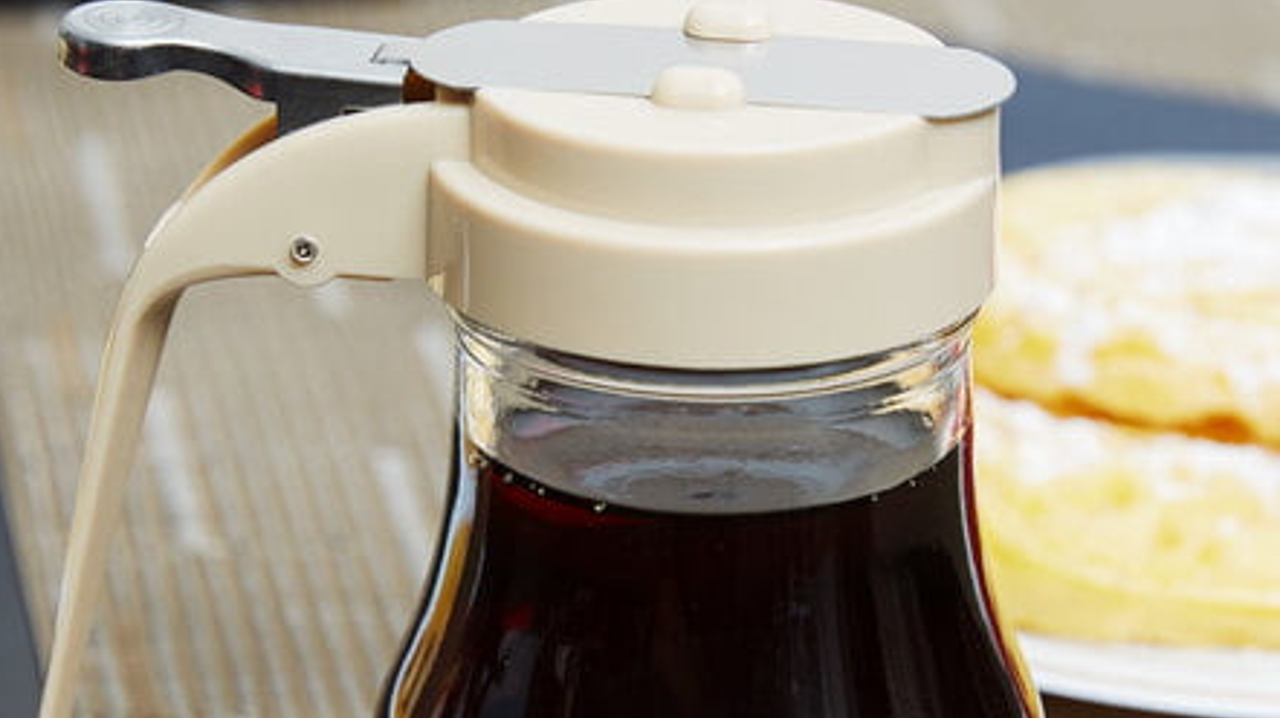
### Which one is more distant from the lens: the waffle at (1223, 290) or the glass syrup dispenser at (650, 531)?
waffle

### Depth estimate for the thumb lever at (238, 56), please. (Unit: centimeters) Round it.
44

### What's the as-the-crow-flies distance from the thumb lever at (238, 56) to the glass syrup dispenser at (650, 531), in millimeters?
67

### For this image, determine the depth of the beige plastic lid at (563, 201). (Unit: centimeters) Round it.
43

